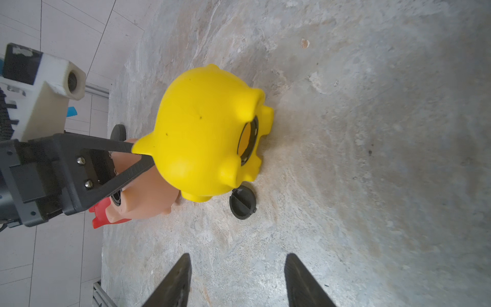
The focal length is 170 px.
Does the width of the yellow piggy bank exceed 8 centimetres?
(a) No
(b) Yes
b

